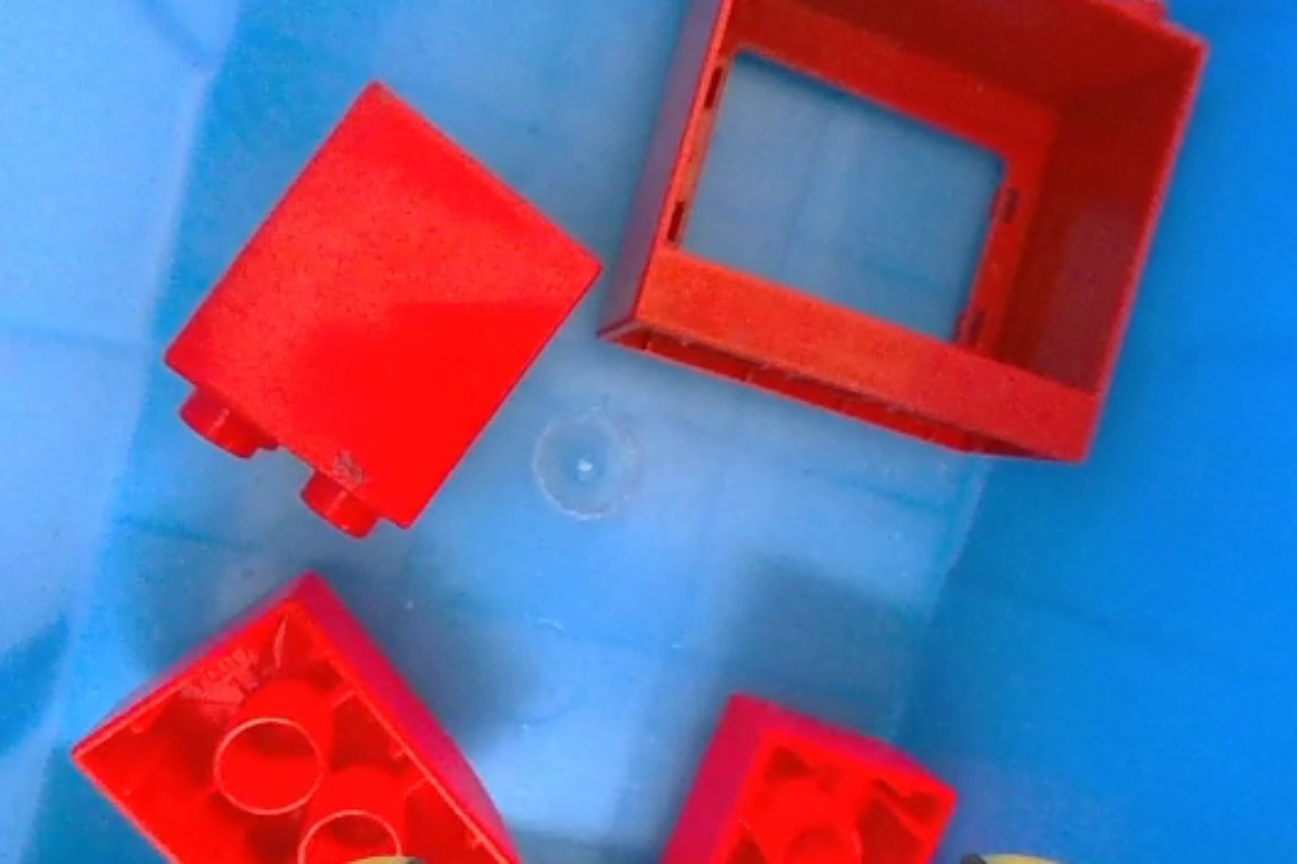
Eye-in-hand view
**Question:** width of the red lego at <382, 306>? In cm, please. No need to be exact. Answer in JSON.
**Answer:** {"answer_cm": 3}

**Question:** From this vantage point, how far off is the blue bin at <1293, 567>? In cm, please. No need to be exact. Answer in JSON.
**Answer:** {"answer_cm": 10}

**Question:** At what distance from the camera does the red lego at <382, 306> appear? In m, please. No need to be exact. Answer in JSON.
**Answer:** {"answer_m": 0.11}

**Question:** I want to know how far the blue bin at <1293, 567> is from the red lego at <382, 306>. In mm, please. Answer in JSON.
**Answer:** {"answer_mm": 101}

